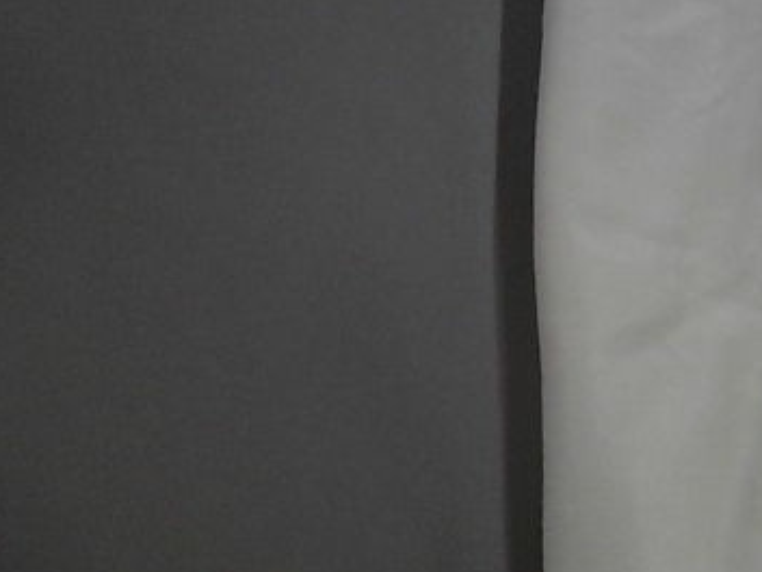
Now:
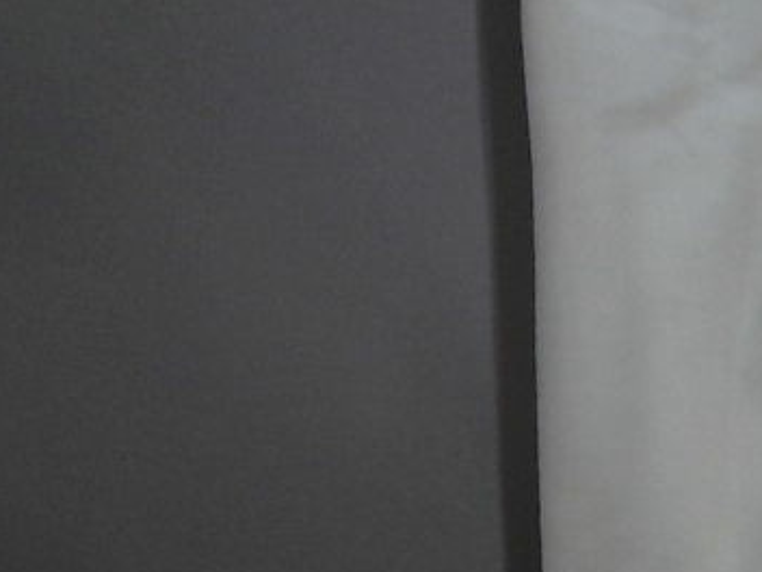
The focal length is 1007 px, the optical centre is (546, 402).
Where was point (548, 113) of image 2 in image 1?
[557, 336]
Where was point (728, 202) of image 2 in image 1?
[712, 411]
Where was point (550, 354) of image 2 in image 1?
[555, 550]
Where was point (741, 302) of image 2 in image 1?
[722, 500]
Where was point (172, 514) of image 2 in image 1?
out of view
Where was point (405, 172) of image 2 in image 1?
[431, 384]
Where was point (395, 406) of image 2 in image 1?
out of view
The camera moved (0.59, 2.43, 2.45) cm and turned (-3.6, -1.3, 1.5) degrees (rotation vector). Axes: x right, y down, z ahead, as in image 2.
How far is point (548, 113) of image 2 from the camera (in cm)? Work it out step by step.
Same point in image 1: (557, 336)
Lens distortion: small
With the camera's turn undone = (557, 336) rotated by (3.6, 1.3, -1.5) degrees = (577, 271)
Shift in y = 271 - 113 = 158 px
Pixels from centre = 271 - 402 = -131 px
Depth = (focal length × move down - pixels from centre × move ahead) / shift = (1007 × 2.43 - (-131) × 2.45) / 158 = (2447.01 - (-320.95)) / 158 = 2767.96 / 158 = 17.5 cm
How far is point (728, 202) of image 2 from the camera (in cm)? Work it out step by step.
Same point in image 1: (712, 411)
Lens distortion: small
With the camera's turn undone = (712, 411) rotated by (3.6, 1.3, -1.5) degrees = (735, 343)
Shift in y = 343 - 202 = 141 px
Pixels from centre = 343 - 402 = -59 px
Depth = (focal length × move down - pixels from centre × move ahead) / shift = (1007 × 2.43 - (-59) × 2.45) / 141 = (2447.01 - (-144.55)) / 141 = 2591.56 / 141 = 18.4 cm
